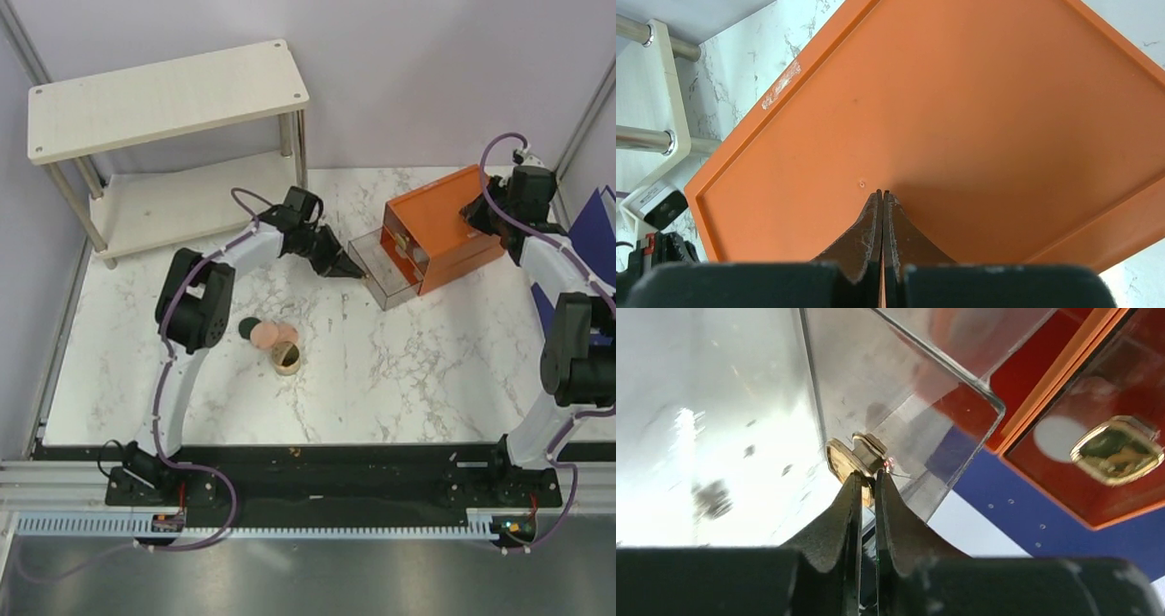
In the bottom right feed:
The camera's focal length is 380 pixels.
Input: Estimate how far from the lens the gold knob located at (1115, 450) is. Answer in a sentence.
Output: The z-distance from the camera to the gold knob located at (1115, 450) is 0.159 metres.
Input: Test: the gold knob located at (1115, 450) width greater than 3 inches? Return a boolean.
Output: false
